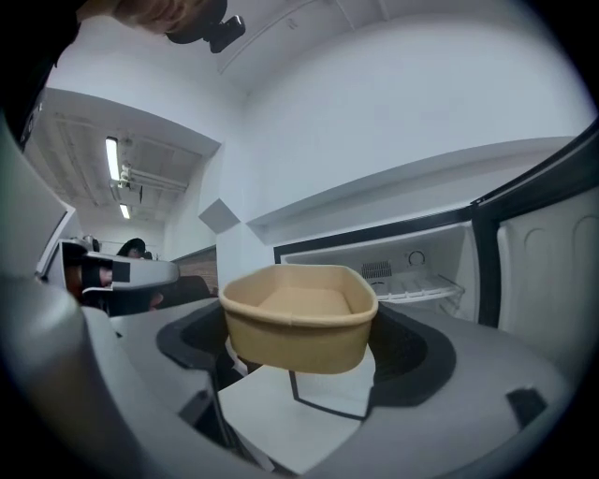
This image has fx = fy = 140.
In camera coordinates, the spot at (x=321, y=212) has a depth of 74.1 cm.
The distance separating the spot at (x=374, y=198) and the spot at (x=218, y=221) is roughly 98.7 cm.
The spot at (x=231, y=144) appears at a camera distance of 88.3 cm.
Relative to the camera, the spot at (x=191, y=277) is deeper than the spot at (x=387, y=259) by 40.9 cm.
